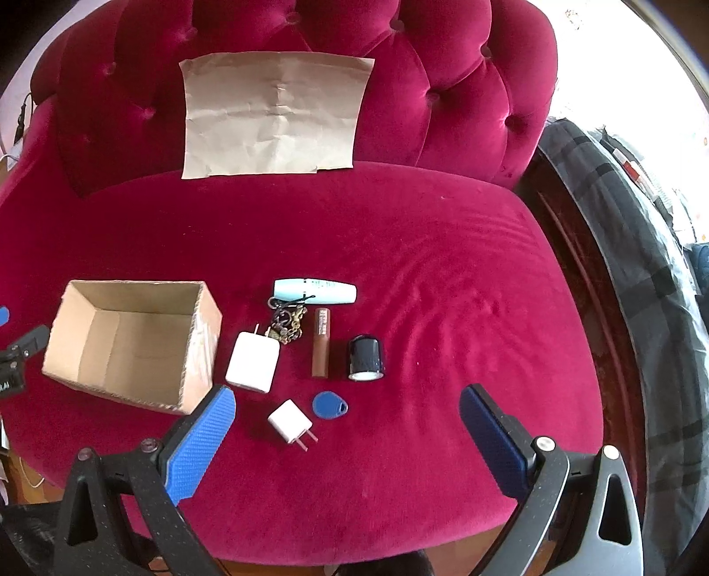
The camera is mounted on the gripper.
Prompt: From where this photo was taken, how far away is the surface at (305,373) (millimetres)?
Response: roughly 265 mm

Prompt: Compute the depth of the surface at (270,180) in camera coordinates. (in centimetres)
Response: roughly 38.7 cm

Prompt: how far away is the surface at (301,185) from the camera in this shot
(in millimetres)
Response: roughly 387 mm

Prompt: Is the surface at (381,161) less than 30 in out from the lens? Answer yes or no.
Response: yes

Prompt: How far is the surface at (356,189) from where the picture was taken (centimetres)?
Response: roughly 39.4 cm

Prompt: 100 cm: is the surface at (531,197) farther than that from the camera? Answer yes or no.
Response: no

